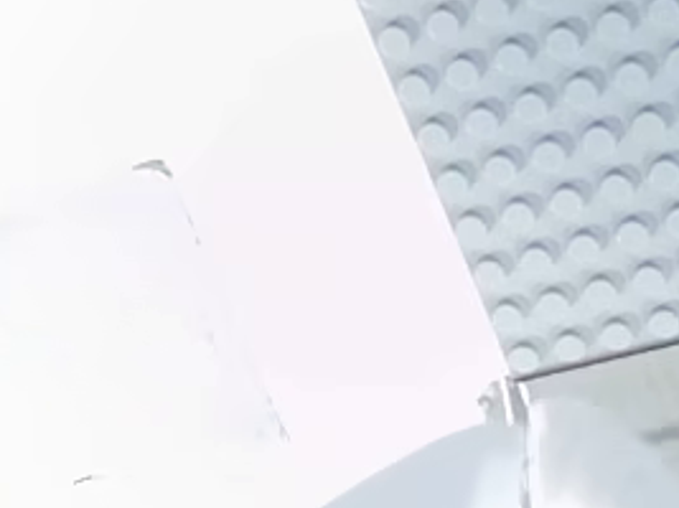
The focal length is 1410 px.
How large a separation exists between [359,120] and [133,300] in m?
0.057

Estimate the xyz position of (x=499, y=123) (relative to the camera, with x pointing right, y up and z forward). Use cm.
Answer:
(2.5, 2.0, 21.5)

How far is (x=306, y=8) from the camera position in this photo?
0.216 m

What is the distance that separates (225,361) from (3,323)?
4.6 centimetres

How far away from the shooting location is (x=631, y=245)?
0.217 m

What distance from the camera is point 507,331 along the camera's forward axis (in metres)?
0.230

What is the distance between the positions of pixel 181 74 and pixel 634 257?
0.259 feet

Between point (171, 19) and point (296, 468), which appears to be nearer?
point (171, 19)

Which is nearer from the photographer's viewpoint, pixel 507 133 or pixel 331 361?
pixel 507 133

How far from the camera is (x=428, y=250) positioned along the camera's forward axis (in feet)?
0.749

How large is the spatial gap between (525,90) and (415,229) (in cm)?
3.1

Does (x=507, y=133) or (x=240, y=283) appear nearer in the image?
(x=507, y=133)

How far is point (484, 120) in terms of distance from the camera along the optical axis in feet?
0.706

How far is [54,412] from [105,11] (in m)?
0.084

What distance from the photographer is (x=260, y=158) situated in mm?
230

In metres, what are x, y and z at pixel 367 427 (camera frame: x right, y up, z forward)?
(0.005, -0.031, 0.248)

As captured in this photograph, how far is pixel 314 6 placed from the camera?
8.49 inches

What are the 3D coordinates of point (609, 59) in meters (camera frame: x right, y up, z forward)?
(0.040, 0.029, 0.205)

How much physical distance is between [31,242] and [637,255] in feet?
0.357

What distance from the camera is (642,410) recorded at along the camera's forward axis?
0.229 m

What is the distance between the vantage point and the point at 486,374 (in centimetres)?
23.5
